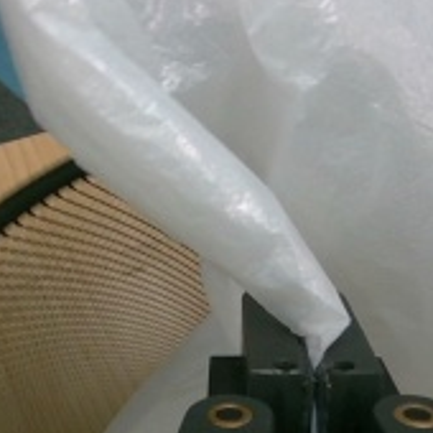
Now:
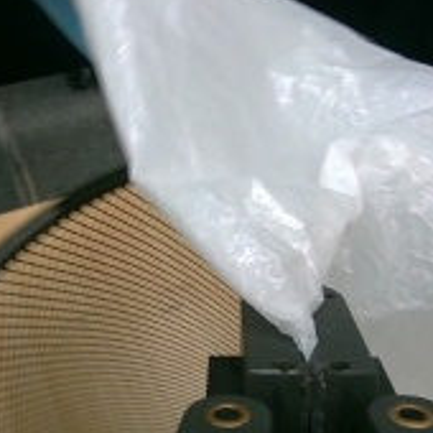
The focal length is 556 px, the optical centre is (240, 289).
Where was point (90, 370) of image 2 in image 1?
[45, 339]
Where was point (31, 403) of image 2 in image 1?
out of view
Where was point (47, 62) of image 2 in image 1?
out of view
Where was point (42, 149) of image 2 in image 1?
out of view
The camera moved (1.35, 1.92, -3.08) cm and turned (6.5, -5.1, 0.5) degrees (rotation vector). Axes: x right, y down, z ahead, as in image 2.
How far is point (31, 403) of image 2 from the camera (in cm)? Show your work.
Match in image 1: out of view, so can't triangulate
Depth ≈ 42.2 cm
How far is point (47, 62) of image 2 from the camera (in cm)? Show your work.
Match in image 1: out of view, so can't triangulate
Depth ≈ 145.9 cm
